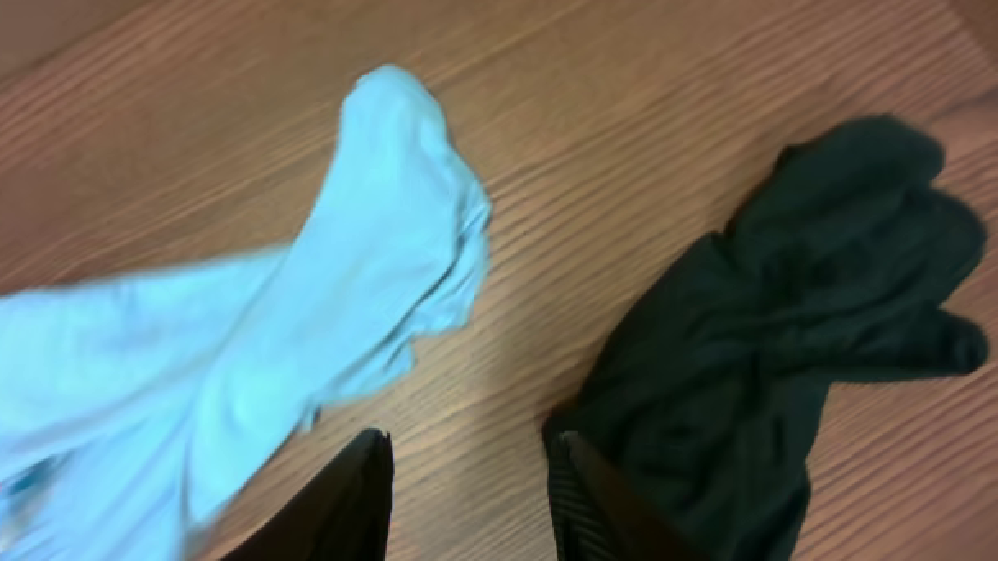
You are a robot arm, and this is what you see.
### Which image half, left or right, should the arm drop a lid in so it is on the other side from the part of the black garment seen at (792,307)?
left

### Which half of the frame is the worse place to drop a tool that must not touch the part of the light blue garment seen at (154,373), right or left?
left

